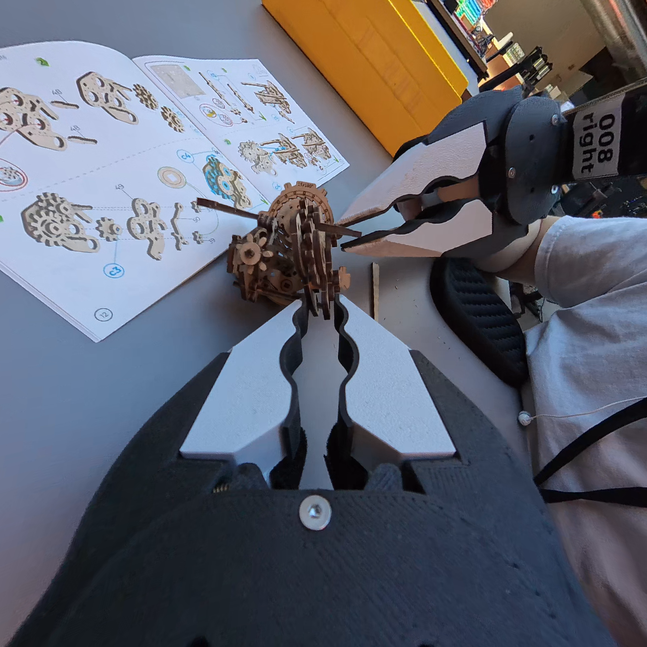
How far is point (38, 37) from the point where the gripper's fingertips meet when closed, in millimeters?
222

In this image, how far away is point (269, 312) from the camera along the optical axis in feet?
0.58

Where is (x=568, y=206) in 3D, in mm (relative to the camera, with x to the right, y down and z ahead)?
(2378, -1133, 2633)

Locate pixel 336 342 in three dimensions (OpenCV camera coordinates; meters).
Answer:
(0.010, 0.014, 0.201)

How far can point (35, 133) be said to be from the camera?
135mm

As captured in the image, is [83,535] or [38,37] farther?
[38,37]

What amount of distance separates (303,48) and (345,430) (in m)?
0.49

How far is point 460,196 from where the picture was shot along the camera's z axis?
0.20 meters

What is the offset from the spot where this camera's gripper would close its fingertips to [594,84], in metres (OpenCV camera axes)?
(4.744, -4.175, 4.597)

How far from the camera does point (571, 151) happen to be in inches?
6.85

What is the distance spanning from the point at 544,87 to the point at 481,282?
24.232ft

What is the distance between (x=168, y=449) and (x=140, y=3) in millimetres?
341

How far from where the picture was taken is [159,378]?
12.8 cm

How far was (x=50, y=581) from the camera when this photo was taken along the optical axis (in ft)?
0.29

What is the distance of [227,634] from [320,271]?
0.11m

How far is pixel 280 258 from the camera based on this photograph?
13.6 cm

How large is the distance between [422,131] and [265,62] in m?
0.21

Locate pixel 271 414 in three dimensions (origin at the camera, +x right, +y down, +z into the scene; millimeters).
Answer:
(-14, 25, 73)

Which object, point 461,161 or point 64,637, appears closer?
point 64,637

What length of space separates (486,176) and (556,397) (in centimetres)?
26.1

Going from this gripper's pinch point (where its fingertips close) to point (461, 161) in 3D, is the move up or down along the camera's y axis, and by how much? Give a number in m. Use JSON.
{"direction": "up", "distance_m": 0.080}

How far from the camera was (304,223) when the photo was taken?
0.12 m

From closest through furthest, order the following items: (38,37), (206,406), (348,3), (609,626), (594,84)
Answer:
(206,406) → (38,37) → (609,626) → (348,3) → (594,84)

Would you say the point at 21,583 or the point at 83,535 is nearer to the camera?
the point at 83,535

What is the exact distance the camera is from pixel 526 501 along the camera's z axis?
5.5cm

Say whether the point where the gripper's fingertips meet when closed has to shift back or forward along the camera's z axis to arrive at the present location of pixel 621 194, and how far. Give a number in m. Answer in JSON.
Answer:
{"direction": "forward", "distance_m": 2.668}

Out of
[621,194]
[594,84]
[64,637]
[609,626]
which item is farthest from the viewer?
[594,84]
